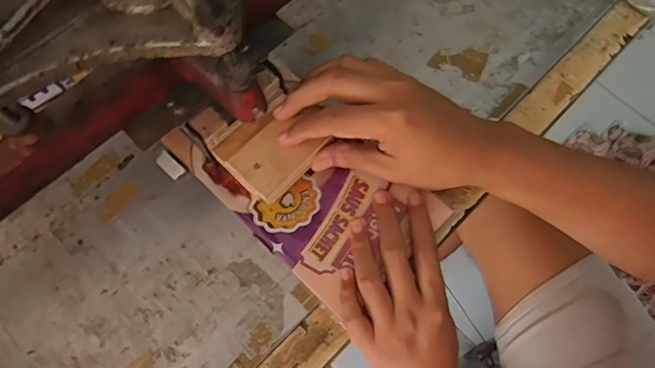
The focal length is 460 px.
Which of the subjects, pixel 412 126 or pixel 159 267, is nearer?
pixel 412 126

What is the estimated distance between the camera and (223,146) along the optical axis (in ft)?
1.283

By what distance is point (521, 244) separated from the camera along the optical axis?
546 mm

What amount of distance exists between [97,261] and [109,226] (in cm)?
2.9

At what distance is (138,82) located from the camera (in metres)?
0.349

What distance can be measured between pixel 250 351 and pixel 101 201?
6.98 inches

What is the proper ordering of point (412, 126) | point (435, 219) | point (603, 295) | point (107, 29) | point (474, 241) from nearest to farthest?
point (107, 29) → point (412, 126) → point (435, 219) → point (603, 295) → point (474, 241)

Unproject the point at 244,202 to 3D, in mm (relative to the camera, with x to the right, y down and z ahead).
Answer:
(-66, 16, 385)

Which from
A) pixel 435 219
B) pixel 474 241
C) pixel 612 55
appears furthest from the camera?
pixel 474 241

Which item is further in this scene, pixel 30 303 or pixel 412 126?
pixel 30 303

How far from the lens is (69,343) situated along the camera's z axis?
0.353 m

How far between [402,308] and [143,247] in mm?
209

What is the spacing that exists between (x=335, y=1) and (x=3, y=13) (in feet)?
0.890

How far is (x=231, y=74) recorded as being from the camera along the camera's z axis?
1.021 feet

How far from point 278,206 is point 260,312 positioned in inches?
3.36

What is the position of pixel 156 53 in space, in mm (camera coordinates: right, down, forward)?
(-98, -76, 284)

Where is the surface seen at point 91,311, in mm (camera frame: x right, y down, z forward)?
(-176, 96, 361)

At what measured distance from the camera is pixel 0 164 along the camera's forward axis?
318mm

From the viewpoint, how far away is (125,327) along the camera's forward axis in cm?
35.4

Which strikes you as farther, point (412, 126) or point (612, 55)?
point (612, 55)

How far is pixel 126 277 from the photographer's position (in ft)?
1.213

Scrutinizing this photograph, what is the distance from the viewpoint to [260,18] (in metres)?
0.384
